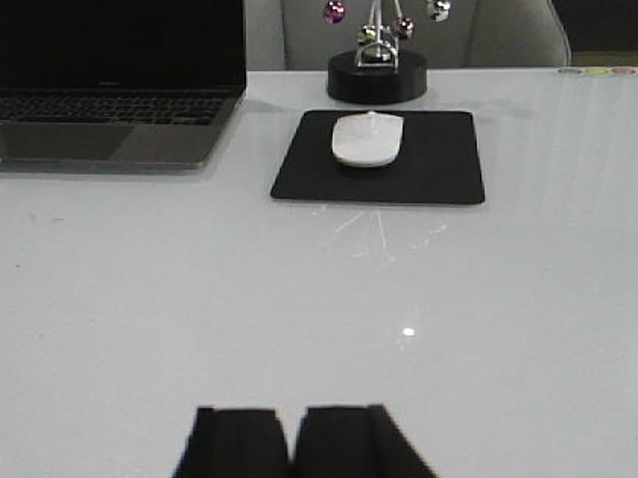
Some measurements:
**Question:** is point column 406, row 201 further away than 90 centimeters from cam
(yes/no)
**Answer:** No.

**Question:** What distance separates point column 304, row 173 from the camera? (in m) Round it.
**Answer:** 0.61 meters.

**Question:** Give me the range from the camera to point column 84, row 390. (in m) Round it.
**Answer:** 0.38 meters.

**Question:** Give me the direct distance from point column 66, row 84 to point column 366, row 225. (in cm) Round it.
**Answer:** 45 centimeters.

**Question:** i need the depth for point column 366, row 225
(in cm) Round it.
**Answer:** 54 centimeters.

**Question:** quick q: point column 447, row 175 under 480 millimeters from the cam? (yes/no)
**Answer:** No.

